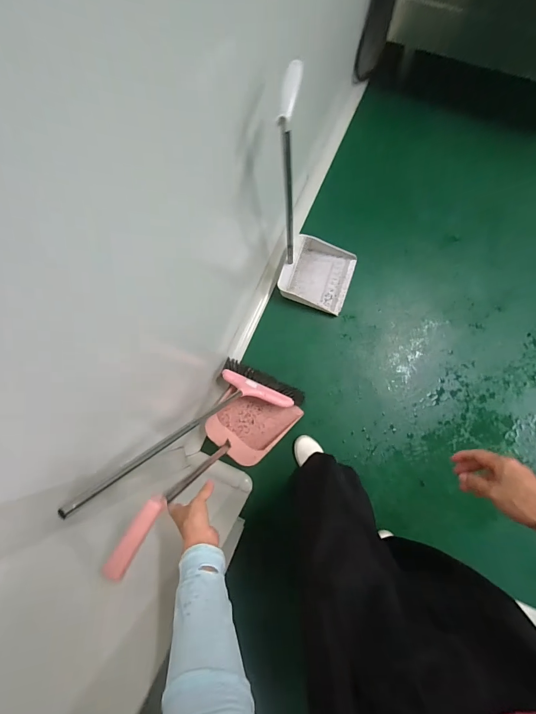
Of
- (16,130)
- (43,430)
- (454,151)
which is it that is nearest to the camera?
(16,130)

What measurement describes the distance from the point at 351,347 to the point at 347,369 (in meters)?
0.075

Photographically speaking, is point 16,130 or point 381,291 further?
point 381,291

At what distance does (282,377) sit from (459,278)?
0.682m

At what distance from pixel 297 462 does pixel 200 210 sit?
2.572 feet

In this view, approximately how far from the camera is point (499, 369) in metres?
1.118

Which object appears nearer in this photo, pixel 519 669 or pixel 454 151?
pixel 519 669

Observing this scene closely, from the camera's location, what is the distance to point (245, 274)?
42.51 inches

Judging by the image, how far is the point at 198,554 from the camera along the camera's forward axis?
420 millimetres

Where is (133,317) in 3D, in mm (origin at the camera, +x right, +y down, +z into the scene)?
(-302, -88, 764)

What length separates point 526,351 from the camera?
3.609ft

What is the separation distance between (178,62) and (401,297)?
912 mm

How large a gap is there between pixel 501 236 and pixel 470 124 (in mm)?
391

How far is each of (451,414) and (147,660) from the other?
3.439ft

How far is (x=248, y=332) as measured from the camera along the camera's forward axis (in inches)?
46.30

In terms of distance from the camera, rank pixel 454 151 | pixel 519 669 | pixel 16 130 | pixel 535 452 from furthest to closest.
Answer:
pixel 454 151, pixel 535 452, pixel 16 130, pixel 519 669

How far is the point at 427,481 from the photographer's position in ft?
3.448

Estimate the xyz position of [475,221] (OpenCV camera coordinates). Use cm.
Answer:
(72.0, -47.1, 118.1)

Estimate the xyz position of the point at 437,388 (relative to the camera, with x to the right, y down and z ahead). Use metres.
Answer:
(0.561, 0.106, 1.128)

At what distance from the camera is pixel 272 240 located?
1.125 m

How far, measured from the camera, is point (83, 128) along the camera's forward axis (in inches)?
20.08

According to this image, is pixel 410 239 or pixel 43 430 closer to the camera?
pixel 43 430

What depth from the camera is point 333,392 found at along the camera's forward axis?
1.147 m
